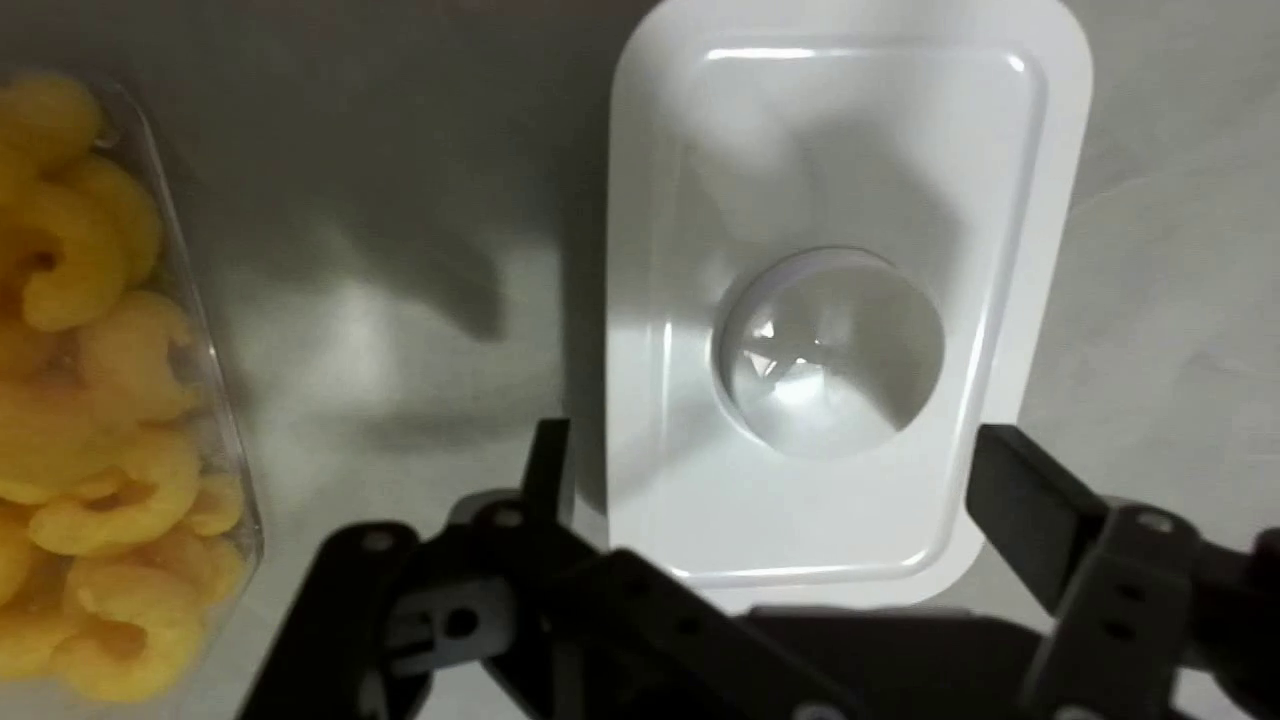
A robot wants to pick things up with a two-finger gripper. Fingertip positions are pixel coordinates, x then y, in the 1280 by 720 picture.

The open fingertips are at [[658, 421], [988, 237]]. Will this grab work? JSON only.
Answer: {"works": true}

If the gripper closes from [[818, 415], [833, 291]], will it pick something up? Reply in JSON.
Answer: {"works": false, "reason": "too_narrow"}

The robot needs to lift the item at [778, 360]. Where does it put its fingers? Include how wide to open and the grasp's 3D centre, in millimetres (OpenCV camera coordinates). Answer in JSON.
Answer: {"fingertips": [[709, 444], [957, 255]], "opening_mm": 74, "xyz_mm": [45, -2, 178]}

